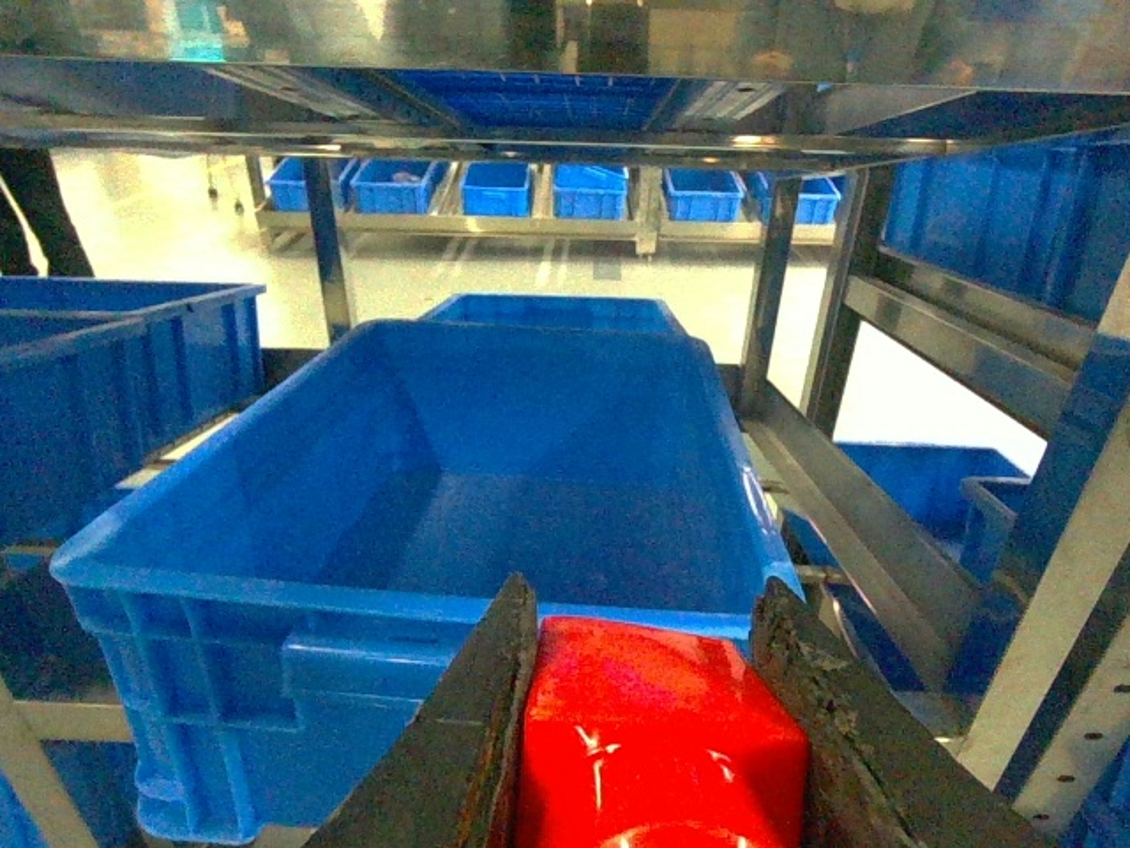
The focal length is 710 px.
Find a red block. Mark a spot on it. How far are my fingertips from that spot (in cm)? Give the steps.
Where the fingertips would meet: pixel (636, 602), depth ≈ 10.1 cm
Red block: pixel (657, 732), depth ≈ 7.3 cm
Forward = object depth − fingertip depth = 7.3 − 10.1 = -2.8 cm
Right of the fingertips ≈ 0.0 cm
Down from the fingertips ≈ 0.7 cm
Total distance = √(forward² + right² + down²) = √((-2.8)² + 0.0² + 0.7²) = 2.9 cm
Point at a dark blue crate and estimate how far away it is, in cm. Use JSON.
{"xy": [442, 476], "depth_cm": 73.9}
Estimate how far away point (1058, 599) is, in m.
0.409
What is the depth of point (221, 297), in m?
1.005
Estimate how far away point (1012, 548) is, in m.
0.435
